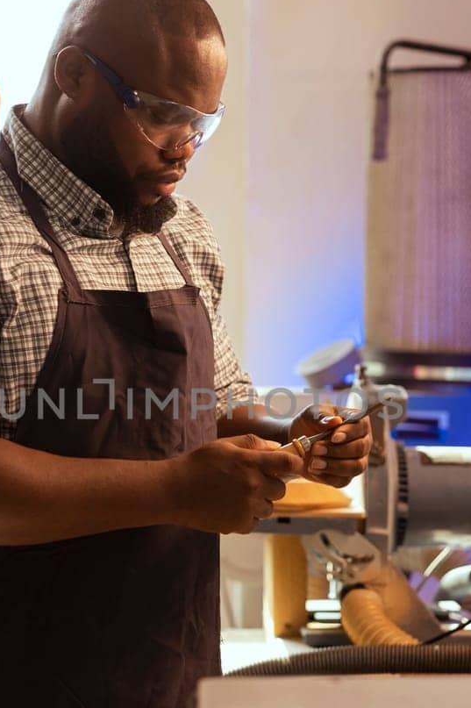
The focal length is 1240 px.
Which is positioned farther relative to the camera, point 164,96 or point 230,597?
point 230,597

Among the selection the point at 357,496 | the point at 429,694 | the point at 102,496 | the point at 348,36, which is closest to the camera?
the point at 429,694

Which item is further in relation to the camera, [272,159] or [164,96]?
[272,159]

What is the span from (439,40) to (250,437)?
1.73m

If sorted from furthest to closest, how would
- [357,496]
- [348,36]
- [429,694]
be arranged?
[348,36] > [357,496] > [429,694]

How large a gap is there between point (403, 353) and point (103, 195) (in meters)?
1.22

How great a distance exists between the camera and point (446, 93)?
2.45m

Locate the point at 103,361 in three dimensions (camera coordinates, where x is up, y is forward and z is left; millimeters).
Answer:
(-8, 1288, 138)

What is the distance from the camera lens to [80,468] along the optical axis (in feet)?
3.91

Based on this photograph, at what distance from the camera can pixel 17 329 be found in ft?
4.10

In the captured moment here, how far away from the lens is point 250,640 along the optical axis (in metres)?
2.13

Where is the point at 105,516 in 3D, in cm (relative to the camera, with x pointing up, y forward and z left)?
(-16, 119, 13)

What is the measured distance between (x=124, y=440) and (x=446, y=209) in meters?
1.31

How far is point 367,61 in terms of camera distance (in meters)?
2.80

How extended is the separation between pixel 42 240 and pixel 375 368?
1313 millimetres

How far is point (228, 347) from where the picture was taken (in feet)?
5.53

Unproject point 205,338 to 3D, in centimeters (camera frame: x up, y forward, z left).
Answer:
(2, 147, 4)

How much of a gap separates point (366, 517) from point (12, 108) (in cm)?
79

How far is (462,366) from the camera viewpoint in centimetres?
246

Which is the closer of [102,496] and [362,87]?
[102,496]

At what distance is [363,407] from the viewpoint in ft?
6.37

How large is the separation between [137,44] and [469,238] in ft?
4.10

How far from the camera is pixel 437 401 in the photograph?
2.59m
